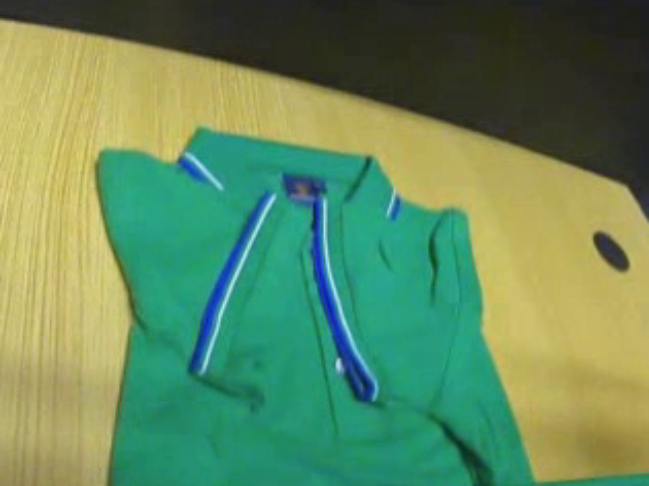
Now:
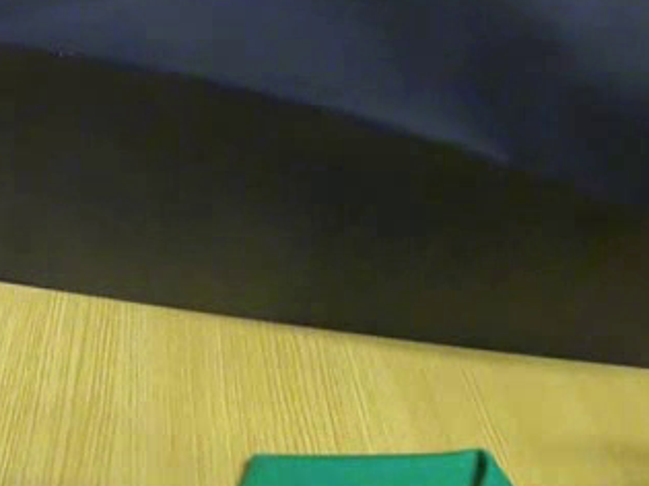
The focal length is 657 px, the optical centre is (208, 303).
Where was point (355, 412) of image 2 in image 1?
[274, 125]
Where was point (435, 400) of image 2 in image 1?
[341, 126]
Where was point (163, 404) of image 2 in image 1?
[137, 104]
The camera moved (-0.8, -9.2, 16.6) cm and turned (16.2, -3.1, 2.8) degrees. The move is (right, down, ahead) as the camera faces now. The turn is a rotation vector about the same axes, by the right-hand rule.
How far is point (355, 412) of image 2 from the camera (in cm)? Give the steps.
Same point in image 1: (274, 125)
Lens distortion: too large to triangulate
Estimated depth ≈ 37.9 cm
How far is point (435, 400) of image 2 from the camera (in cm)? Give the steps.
Same point in image 1: (341, 126)
Lens distortion: too large to triangulate
Estimated depth ≈ 40.3 cm
